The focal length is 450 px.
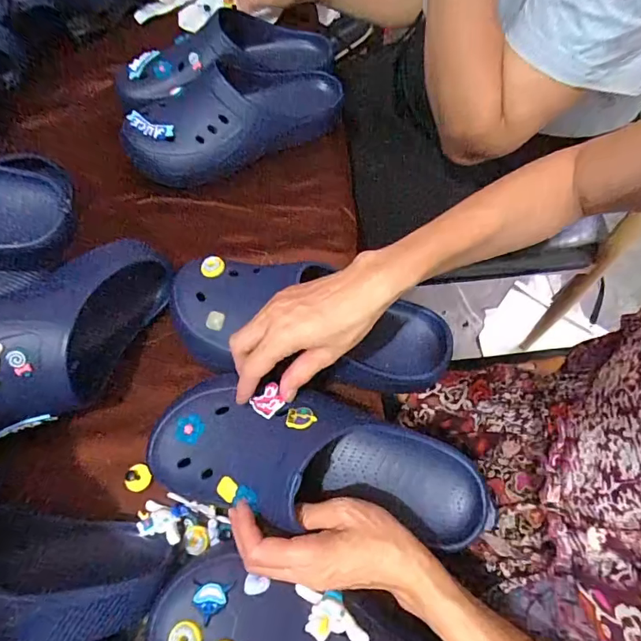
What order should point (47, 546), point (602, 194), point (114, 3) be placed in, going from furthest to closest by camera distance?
point (114, 3) > point (47, 546) > point (602, 194)

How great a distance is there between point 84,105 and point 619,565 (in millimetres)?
836

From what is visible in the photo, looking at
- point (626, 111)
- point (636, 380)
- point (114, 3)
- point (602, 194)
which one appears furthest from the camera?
point (114, 3)

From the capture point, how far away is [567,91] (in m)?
0.459

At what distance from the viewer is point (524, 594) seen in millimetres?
367

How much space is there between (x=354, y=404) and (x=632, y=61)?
0.434 metres

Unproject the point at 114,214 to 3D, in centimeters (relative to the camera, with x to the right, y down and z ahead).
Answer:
(-27.9, -14.3, 61.1)

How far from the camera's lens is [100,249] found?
0.441 meters

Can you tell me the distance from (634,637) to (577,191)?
29.6 cm

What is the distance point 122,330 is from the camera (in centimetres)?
50.3

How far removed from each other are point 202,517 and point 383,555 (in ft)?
0.598

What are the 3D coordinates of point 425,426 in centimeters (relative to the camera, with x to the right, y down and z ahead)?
(12.5, 12.5, 53.4)

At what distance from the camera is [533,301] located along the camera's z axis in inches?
47.45

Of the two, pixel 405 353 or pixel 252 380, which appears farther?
pixel 405 353

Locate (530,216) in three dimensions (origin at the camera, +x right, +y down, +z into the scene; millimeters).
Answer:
(174, -86, 374)

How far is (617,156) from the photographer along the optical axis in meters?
0.341

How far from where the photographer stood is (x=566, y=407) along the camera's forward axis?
0.325m

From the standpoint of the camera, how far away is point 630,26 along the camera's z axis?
403mm

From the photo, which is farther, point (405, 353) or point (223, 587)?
point (405, 353)

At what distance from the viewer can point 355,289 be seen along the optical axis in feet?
1.127

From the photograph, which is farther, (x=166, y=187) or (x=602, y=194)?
(x=166, y=187)

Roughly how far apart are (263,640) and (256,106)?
562 millimetres

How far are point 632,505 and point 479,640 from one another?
0.140m
